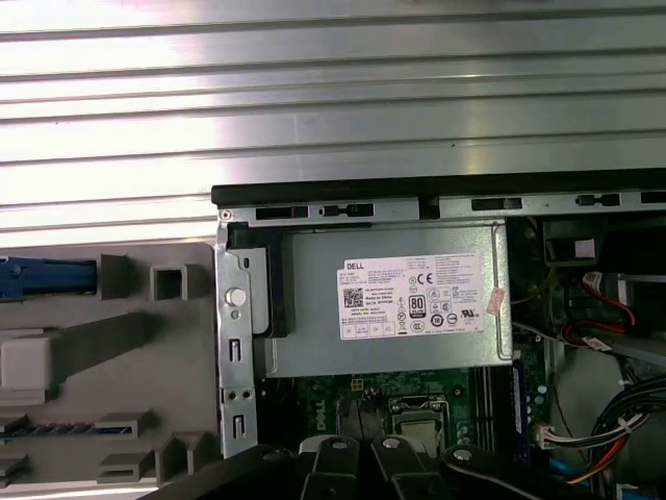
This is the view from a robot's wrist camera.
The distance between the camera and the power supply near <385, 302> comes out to 22.1 centimeters.
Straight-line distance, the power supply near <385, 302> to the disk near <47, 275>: 22.8 centimeters.
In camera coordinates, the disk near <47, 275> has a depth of 27.6 centimeters.
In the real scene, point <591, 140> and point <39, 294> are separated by 47.6 centimeters, point to point.
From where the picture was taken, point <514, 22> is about 38.8 centimeters away.
